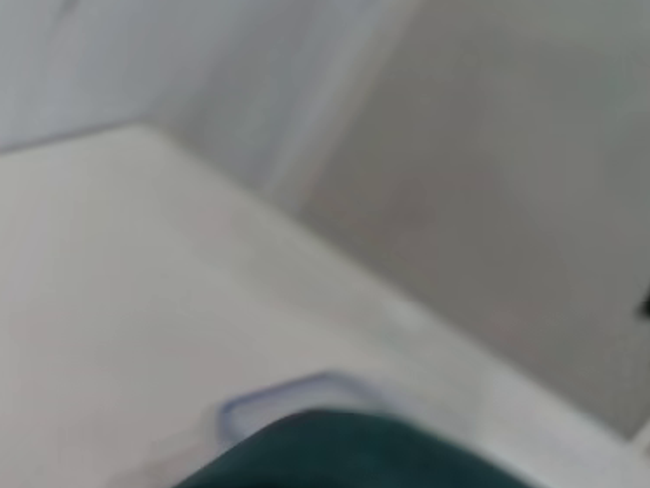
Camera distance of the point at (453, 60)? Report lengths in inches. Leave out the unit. 66.2
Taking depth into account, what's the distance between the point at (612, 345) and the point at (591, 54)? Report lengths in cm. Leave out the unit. 46.8
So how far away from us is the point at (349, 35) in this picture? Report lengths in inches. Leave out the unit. 54.0
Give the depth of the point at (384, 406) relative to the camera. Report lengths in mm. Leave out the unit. 699
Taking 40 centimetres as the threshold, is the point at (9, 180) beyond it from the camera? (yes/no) yes
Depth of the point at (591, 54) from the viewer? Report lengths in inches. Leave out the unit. 64.3
